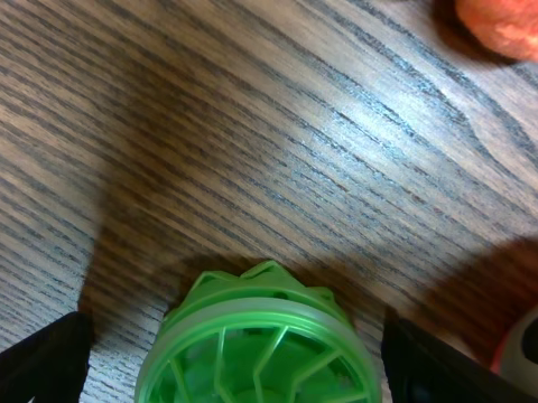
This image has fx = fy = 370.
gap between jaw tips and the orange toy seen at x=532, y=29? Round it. 9 centimetres
